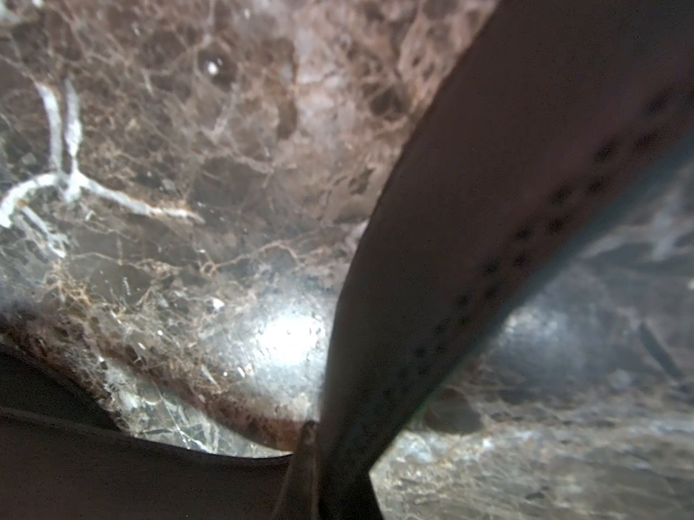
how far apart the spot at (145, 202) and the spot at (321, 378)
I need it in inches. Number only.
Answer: 2.9
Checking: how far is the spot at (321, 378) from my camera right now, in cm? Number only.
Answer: 9.4
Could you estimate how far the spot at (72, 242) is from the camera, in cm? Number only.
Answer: 9.5
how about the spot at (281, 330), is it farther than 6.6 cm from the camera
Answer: yes
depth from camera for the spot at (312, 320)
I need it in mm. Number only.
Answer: 87
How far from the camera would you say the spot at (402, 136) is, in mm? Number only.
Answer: 65
